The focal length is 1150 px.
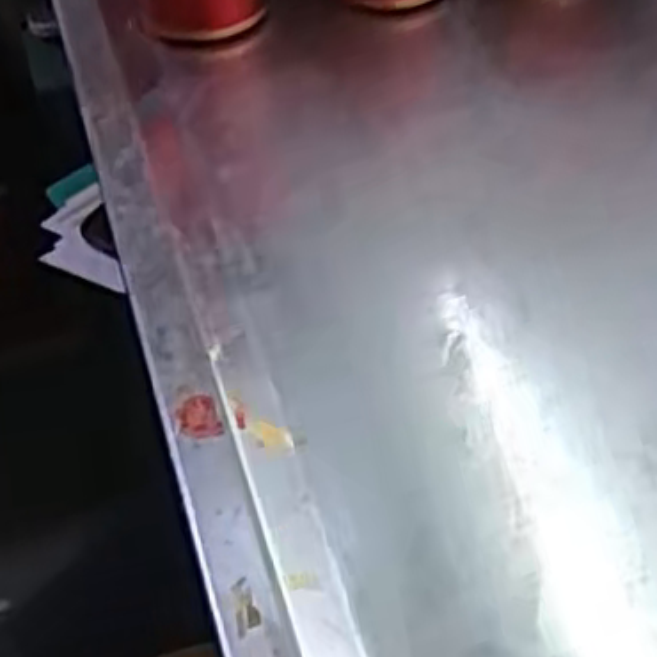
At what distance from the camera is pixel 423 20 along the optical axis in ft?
2.05

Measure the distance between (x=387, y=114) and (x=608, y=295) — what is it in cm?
15.7

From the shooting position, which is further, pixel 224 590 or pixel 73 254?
pixel 73 254

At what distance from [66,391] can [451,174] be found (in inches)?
33.99

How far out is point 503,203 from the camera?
1.698 ft

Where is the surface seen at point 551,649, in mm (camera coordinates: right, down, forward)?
(72, 102, 380)

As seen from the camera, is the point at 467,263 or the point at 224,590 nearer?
the point at 224,590

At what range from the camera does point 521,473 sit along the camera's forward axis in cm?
42.4

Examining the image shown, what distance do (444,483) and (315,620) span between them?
0.223 ft

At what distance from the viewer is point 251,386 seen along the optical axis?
0.45 meters

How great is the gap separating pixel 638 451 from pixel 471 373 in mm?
69

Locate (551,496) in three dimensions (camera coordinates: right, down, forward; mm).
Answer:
(80, 60, 418)

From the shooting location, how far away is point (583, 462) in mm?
427

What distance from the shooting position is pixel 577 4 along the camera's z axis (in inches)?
24.23

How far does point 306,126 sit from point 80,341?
71.5 centimetres

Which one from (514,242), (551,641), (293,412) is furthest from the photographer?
(514,242)

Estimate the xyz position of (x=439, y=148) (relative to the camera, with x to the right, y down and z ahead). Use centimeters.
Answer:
(5.3, -8.6, 54.4)

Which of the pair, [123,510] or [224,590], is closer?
[224,590]

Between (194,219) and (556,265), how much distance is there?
0.17 meters

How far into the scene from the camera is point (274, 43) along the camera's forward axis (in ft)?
2.00

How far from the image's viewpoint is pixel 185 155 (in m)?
0.56

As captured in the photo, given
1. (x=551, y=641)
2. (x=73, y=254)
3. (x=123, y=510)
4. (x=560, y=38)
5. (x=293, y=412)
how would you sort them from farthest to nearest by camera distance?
(x=123, y=510) > (x=73, y=254) > (x=560, y=38) > (x=293, y=412) > (x=551, y=641)

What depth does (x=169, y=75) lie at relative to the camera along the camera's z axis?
602 mm
